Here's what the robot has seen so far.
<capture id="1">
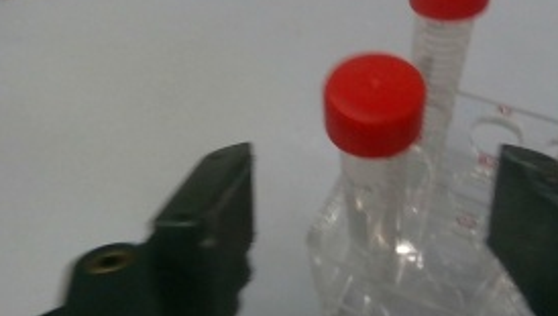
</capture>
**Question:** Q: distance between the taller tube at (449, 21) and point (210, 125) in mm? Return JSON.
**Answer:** {"result_mm": 170}

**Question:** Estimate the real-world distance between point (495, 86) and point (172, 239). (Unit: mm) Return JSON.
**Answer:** {"result_mm": 233}

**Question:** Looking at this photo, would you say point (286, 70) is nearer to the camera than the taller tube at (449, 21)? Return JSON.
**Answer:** {"result": false}

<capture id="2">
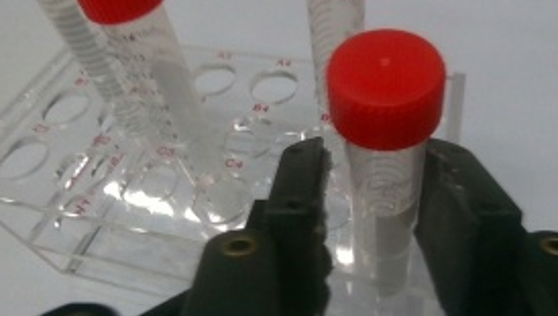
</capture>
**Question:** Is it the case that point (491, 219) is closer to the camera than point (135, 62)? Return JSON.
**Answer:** {"result": true}

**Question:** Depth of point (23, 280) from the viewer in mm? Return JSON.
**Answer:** {"result_mm": 207}

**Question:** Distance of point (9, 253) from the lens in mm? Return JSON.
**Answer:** {"result_mm": 218}

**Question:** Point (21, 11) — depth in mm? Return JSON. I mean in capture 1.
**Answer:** {"result_mm": 351}

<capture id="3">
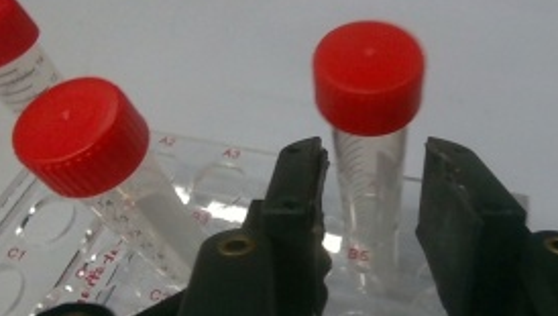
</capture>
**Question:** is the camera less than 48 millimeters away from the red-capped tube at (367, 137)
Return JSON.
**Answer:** {"result": false}

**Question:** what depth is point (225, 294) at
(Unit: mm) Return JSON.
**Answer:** {"result_mm": 61}

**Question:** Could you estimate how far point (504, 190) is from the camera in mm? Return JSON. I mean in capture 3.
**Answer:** {"result_mm": 75}

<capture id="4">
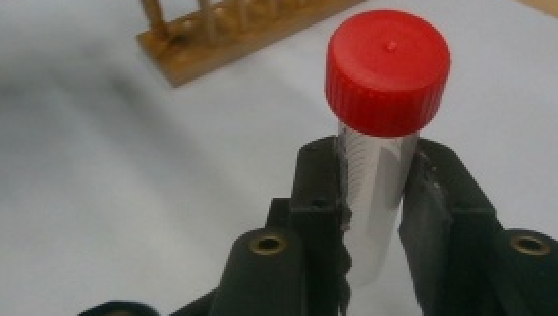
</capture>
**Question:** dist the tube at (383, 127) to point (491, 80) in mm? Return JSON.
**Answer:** {"result_mm": 325}

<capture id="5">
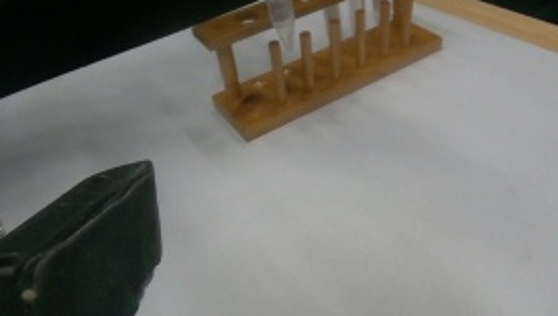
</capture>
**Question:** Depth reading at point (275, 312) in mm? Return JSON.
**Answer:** {"result_mm": 267}

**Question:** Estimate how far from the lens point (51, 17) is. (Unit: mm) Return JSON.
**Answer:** {"result_mm": 1024}

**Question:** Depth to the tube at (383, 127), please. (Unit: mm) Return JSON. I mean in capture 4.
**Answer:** {"result_mm": 63}

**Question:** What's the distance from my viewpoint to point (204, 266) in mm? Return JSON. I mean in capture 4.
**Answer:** {"result_mm": 262}

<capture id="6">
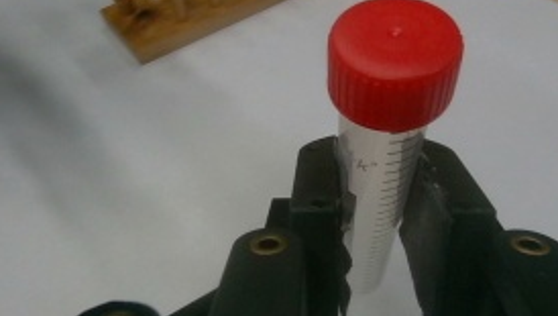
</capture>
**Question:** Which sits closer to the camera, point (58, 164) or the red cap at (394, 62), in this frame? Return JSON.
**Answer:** {"result": "red cap at (394, 62)"}

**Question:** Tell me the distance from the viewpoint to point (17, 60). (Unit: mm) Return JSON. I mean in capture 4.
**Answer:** {"result_mm": 407}

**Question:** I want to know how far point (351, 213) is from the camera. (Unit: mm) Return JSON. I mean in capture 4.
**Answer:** {"result_mm": 92}

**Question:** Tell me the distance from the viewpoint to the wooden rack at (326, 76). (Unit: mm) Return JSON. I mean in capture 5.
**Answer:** {"result_mm": 420}

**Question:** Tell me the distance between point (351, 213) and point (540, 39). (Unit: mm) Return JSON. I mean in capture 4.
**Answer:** {"result_mm": 370}

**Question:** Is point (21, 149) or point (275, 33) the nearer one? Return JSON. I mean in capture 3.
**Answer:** {"result": "point (21, 149)"}

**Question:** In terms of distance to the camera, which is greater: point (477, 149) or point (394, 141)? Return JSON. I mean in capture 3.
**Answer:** {"result": "point (477, 149)"}

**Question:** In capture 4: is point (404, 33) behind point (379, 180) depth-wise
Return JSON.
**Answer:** {"result": false}

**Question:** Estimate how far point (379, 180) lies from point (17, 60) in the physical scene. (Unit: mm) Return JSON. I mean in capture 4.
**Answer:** {"result_mm": 415}

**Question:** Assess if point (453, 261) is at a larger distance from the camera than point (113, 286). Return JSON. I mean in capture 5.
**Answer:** {"result": true}

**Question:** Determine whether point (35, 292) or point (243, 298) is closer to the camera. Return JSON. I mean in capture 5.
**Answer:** {"result": "point (35, 292)"}

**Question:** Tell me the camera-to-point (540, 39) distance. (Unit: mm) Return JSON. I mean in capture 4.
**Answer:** {"result_mm": 367}

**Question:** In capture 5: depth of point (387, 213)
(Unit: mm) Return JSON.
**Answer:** {"result_mm": 309}

